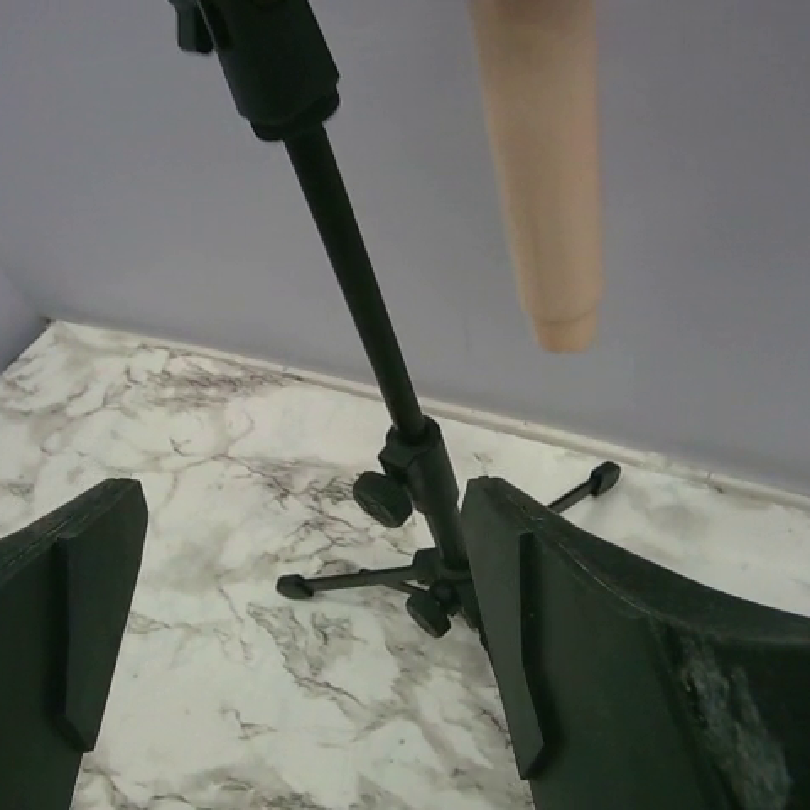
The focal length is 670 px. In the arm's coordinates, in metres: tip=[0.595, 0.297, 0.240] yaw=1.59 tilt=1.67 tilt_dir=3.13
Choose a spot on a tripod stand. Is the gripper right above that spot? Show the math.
Tripod stand: at (279, 66)
Going straight down, the gripper lands at: (458, 786)
Offset right in the image: about 0.019 m (as if seen from straight overhead; perspective puts the point's pixel left of the landing spot)
Offset up in the image: about 0.049 m
Image right, in the arm's axes = (cos(yaw), sin(yaw)) = (cos(1.59), sin(1.59)) = (-0.019, 1.000)
Image up, in the arm's axes = (-sin(yaw), cos(yaw)) = (-1.000, -0.019)
Move = offset right * image right + offset up * image up = 0.019 * (-0.019, 1.000) + 0.049 * (-1.000, -0.019) = (-0.049, 0.018) m
Goal = tip + move = (0.595, 0.297) + (-0.049, 0.018) = (0.546, 0.315) m
Length of the move = sqrt((-0.049)^2 + 0.018^2) = 0.052 m
Lined up (within 0.02 m)? 0.052 >= 0.02, so no
